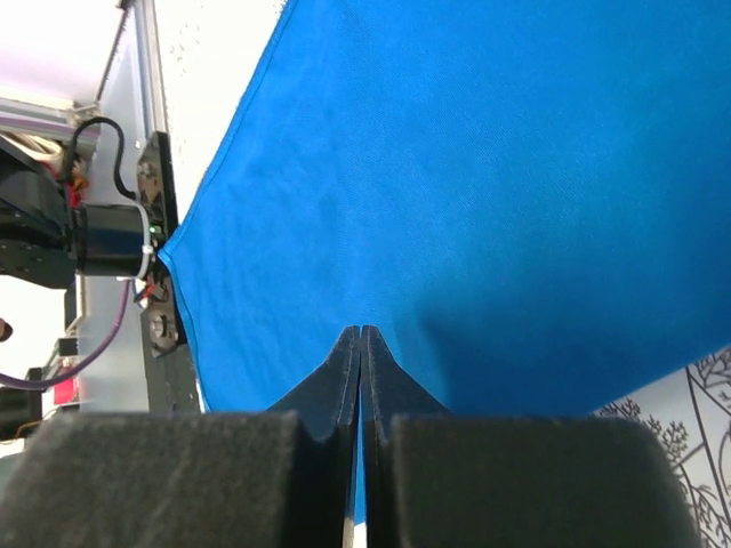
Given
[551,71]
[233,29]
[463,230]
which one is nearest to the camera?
[551,71]

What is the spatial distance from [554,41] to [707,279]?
0.250 feet

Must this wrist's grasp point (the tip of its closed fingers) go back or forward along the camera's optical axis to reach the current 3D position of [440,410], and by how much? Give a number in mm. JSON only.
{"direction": "back", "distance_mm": 69}

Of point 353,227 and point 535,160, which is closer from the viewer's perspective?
point 535,160

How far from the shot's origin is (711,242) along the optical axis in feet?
0.327

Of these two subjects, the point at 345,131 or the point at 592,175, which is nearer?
the point at 592,175

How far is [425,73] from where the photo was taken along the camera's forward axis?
16.4cm

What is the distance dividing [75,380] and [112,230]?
0.508m

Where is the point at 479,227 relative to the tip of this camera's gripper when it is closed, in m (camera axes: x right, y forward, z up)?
(0.038, -0.004, 0.036)

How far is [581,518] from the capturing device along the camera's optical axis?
2.9cm

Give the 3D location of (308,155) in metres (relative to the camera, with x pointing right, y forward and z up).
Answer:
(-0.028, 0.221, 0.061)

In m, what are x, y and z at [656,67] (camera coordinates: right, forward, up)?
(0.070, 0.107, 0.051)

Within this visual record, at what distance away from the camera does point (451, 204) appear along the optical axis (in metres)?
0.154

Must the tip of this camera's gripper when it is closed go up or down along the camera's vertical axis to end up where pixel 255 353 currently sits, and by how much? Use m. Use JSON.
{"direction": "down", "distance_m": 0.024}

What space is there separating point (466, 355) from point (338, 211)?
89 millimetres

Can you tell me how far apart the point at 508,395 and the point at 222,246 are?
8.63 inches

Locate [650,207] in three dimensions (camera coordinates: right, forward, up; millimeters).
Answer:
(69, 109, 18)

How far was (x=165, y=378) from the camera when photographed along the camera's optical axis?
15.31 inches

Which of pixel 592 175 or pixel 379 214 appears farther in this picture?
pixel 379 214

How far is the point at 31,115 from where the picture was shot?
0.601 metres

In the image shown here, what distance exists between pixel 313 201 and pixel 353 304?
0.057 m

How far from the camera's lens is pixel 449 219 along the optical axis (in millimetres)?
154

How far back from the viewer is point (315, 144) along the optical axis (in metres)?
0.217

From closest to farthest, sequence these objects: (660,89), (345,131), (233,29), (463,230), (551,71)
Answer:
(660,89) < (551,71) < (463,230) < (345,131) < (233,29)

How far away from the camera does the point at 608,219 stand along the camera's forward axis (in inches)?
4.56

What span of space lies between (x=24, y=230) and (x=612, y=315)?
0.353 metres

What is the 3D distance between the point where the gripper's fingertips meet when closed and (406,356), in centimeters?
2.7
